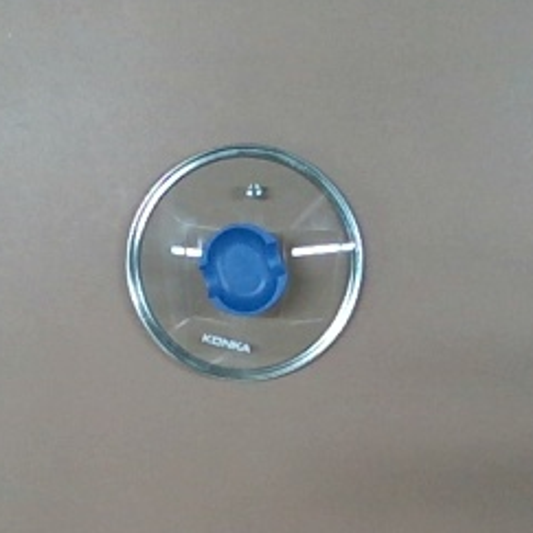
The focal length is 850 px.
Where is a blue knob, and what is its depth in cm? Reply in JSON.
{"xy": [242, 259], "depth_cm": 57.6}
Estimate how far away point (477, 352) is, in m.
0.637
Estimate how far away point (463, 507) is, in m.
0.660
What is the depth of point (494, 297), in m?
0.629
